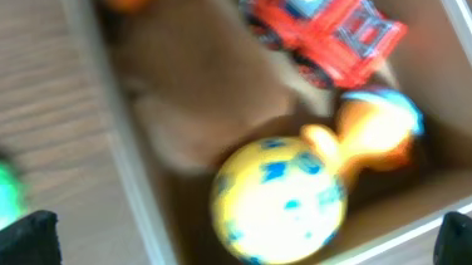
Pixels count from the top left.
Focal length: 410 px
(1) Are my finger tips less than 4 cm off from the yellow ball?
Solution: no
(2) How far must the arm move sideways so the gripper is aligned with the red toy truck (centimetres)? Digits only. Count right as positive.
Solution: 4.2
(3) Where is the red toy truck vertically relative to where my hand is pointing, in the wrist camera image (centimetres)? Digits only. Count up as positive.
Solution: 0.6
